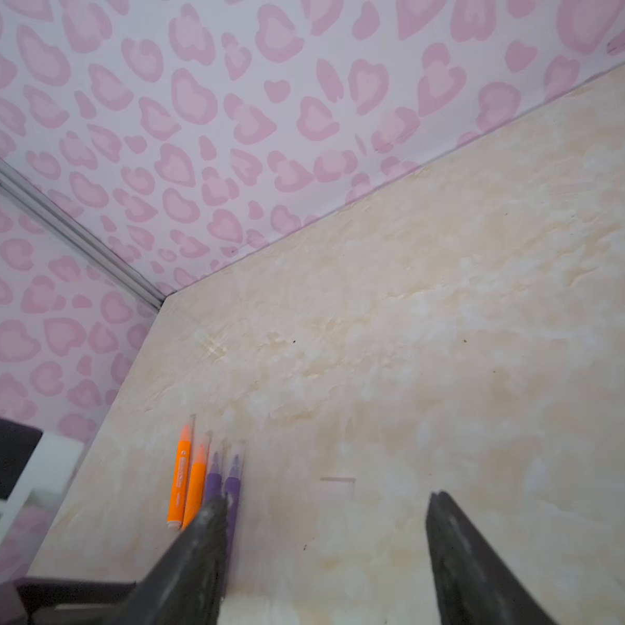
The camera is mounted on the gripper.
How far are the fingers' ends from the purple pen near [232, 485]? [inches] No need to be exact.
12

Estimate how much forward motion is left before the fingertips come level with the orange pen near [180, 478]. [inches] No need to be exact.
9

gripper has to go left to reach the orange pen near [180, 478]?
yep

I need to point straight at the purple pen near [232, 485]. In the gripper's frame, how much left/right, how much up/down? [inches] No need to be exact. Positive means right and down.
-4, 9

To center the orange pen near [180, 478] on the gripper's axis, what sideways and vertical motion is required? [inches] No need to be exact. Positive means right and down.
-7, 10

